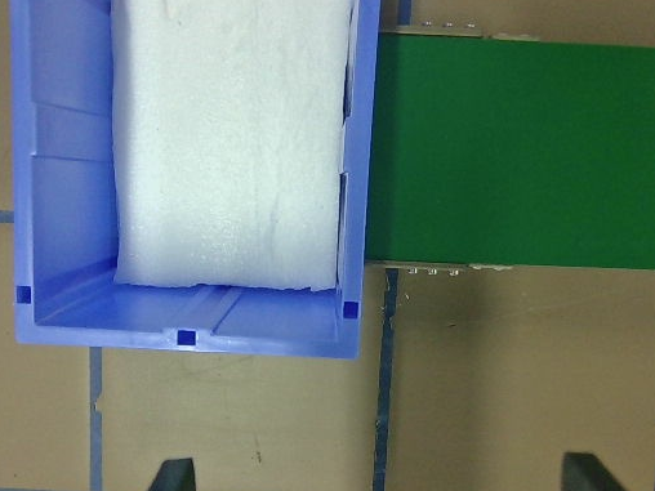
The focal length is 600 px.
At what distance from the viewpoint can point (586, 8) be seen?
0.46 metres

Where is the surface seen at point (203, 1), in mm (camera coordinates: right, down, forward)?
(-89, -174, 429)

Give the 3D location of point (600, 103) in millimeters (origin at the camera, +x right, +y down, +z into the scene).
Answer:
(181, -94, 399)

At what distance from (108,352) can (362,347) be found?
0.688ft

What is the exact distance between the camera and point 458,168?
1.320 ft

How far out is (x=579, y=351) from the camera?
19.32 inches

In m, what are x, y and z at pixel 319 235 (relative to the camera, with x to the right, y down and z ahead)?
(-0.006, -0.008, 0.446)

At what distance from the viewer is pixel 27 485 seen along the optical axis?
0.51 meters

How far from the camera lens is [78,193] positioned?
15.56 inches

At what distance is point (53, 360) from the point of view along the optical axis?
49.3 cm

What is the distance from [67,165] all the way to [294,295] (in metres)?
0.18

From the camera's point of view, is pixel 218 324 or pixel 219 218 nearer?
pixel 218 324

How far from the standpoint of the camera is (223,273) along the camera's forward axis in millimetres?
450

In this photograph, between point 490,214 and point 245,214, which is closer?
point 490,214

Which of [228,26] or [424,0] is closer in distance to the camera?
[228,26]

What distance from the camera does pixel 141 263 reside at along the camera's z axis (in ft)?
1.47

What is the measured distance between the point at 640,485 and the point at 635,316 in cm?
14.8

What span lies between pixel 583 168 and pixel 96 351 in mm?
399

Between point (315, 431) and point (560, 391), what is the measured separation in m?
0.21

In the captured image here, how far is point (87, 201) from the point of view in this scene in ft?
1.34

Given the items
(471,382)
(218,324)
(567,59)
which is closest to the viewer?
(218,324)

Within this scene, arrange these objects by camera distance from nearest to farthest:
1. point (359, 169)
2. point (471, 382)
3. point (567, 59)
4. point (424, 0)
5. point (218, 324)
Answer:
point (359, 169) → point (218, 324) → point (567, 59) → point (424, 0) → point (471, 382)

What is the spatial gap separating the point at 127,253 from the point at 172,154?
82 millimetres
